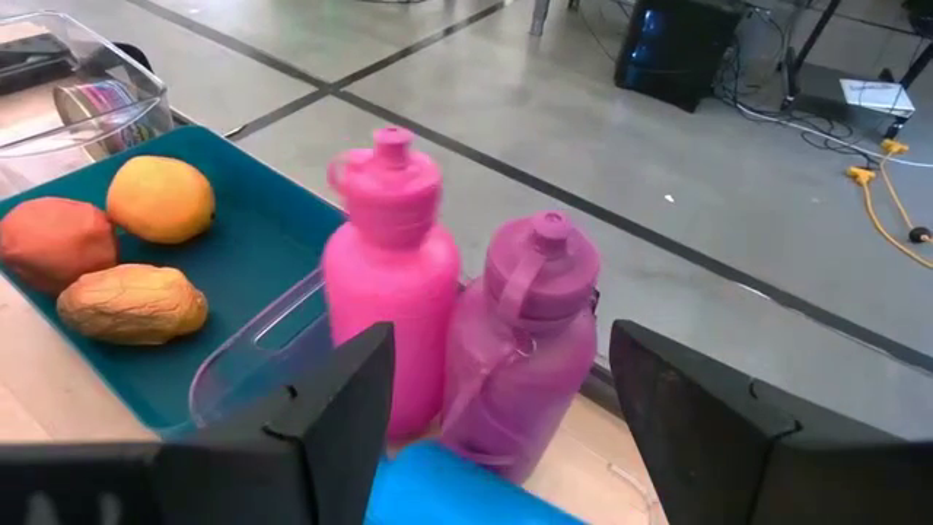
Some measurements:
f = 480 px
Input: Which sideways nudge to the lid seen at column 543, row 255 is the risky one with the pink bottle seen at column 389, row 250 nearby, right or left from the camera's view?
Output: left
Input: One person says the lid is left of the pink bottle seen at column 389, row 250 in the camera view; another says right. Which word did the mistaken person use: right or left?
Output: left
